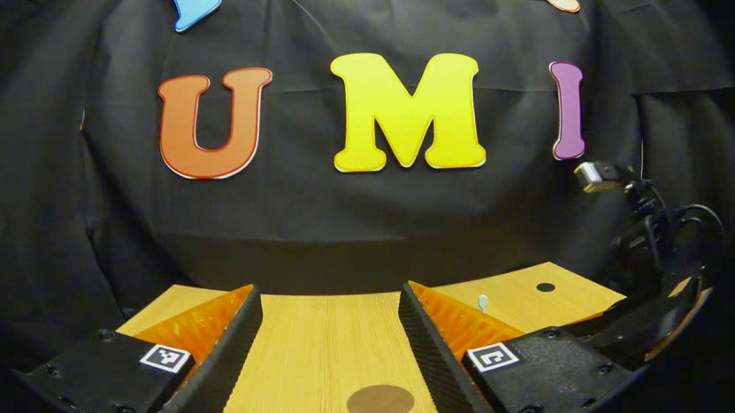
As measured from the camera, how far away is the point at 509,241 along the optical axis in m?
0.70

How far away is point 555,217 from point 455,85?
0.52 metres

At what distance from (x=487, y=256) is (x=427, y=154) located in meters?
0.36

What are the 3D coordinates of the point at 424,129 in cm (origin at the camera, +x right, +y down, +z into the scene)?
(12.8, -18.6, 58.4)

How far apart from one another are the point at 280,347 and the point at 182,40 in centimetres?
83.4

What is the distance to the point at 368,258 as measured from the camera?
0.65 metres

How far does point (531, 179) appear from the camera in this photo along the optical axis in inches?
25.37

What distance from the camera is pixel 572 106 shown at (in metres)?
0.58

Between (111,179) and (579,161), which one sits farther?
(579,161)

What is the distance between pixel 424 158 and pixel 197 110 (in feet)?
1.75

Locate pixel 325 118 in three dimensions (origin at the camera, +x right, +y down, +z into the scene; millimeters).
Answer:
(-88, -210, 567)

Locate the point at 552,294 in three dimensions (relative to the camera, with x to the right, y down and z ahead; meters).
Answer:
(0.482, 0.273, 0.590)

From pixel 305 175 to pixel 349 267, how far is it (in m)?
0.26

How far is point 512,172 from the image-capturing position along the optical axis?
2.053 feet

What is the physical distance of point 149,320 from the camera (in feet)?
1.41

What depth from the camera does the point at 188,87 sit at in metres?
0.51

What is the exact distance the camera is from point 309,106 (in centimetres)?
55.9

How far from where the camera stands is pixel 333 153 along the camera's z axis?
58.2cm

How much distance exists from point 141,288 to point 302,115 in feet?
2.15
